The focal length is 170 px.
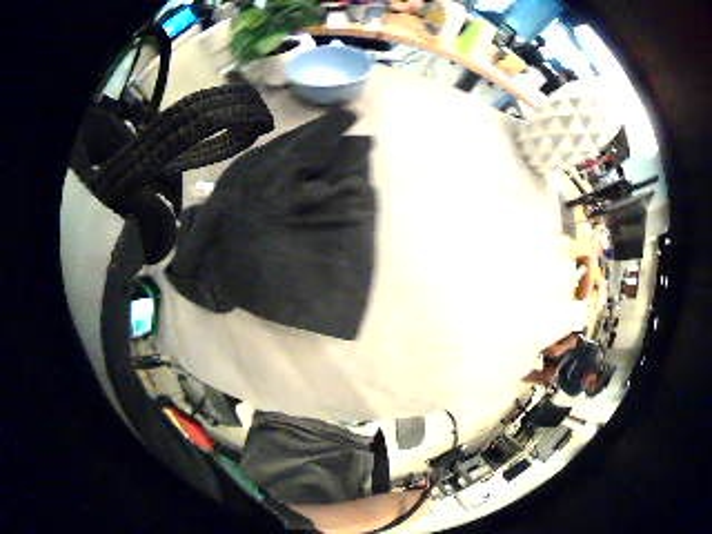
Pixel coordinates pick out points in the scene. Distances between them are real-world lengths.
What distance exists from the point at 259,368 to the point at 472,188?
349 millimetres

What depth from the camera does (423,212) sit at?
19.3 cm

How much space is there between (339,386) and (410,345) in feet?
0.318

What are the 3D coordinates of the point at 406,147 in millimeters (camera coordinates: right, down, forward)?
(57, -117, 190)

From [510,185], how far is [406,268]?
0.853 feet

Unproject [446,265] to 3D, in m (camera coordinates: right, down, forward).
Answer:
(0.106, 0.028, 0.197)

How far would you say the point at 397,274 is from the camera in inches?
7.22

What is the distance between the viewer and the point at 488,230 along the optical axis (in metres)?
0.215

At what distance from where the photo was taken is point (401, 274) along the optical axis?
18.4 centimetres

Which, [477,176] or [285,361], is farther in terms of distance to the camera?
[477,176]

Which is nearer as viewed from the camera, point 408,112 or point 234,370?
point 234,370

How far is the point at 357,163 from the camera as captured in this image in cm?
17.2

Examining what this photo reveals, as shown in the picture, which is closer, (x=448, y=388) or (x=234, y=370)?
(x=234, y=370)

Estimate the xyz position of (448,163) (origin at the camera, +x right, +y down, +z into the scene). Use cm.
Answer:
(12.0, -10.8, 20.3)

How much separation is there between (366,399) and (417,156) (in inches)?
12.24

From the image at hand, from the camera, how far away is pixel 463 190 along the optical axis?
0.207 meters

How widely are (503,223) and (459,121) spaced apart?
0.180 m

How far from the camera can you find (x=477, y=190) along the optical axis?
0.698 ft

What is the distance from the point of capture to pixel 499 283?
0.720 ft

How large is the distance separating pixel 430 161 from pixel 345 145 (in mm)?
109

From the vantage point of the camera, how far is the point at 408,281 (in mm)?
186
